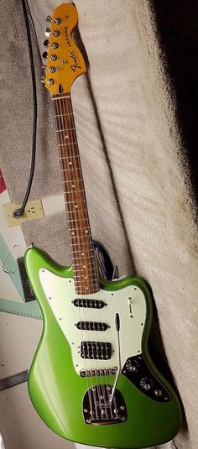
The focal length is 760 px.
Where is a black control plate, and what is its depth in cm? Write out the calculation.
Location: (144, 378)
Endpoints: (127, 360), (166, 401)
Apparent span = sqrt((166 - 127)^2 + (401 - 360)^2) = 57 px
Actual span ≈ 12.7 cm
Depth = focal length * actual span / apparent span = 760 * 12.7 / 57 = 169.3 cm
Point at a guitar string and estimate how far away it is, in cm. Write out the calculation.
Location: (73, 219)
Endpoints: (63, 101), (111, 410)
Apparent span = sqrt((111 - 63)^2 + (410 - 101)^2) = 313 px
Actual span ≈ 67.8 cm
Depth = focal length * actual span / apparent span = 760 * 67.8 / 313 = 164.6 cm
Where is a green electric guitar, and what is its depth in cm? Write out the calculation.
Location: (92, 309)
Endpoints: (55, 10), (112, 446)
Apparent span = sqrt((112 - 55)^2 + (446 - 10)^2) = 440 px
Actual span ≈ 98.1 cm
Depth = focal length * actual span / apparent span = 760 * 98.1 / 440 = 169.4 cm
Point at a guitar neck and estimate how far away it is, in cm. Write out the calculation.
Location: (74, 197)
Endpoints: (60, 95), (87, 293)
Apparent span = sqrt((87 - 60)^2 + (293 - 95)^2) = 200 px
Actual span ≈ 44.1 cm
Depth = focal length * actual span / apparent span = 760 * 44.1 / 200 = 167.6 cm
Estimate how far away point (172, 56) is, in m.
1.240
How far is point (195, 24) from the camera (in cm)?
124.5
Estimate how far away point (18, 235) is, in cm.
207.9
